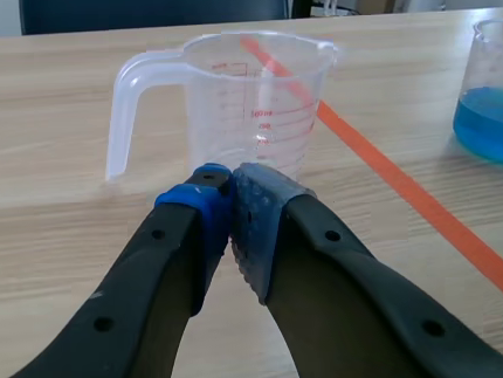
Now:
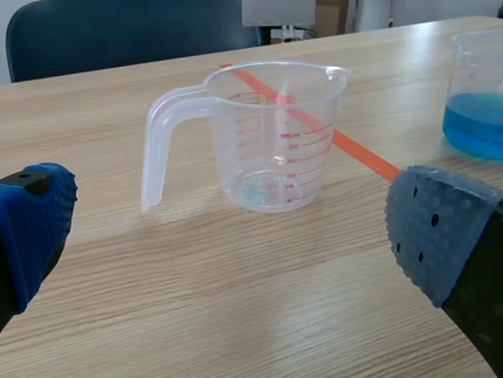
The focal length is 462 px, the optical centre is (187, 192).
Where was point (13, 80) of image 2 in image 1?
[23, 33]
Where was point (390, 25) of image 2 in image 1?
[436, 10]
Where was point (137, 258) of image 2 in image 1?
[87, 228]
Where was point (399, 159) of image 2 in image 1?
[397, 152]
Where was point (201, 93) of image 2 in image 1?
[175, 58]
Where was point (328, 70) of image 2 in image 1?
[319, 46]
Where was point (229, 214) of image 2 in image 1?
hidden
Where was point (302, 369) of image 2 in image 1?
[226, 369]
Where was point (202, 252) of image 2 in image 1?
hidden
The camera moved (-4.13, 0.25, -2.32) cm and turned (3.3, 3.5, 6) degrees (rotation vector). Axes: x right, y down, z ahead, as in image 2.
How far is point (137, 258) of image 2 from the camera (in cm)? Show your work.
Same point in image 1: (87, 228)
Lens distortion: small
Without the rotation = (87, 228) rotated by (-3.3, -3.5, -6) degrees = (62, 268)
Disparity in x = 62 - 137 = -75 px
Pixels from centre = 62 - 187 = -125 px
Depth = (focal length * move right - pixels from centre * move ahead) / disparity = (462 * (-4.13) - (-125) * (-2.32)) / (-75) = (-1908.06 - 290) / (-75) = -2198.06 / (-75) = 29.3 cm
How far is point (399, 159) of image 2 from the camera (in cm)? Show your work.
Same point in image 1: (397, 152)
Lens distortion: small
Without the rotation = (397, 152) rotated by (-3.3, -3.5, -6) degrees = (359, 160)
Disparity in x = 359 - 399 = -40 px
Pixels from centre = 359 - 187 = 172 px
Depth = (focal length * move right - pixels from centre * move ahead) / disparity = (462 * (-4.13) - 172 * (-2.32)) / (-40) = (-1908.06 - (-399.04)) / (-40) = -1509.02 / (-40) = 37.7 cm
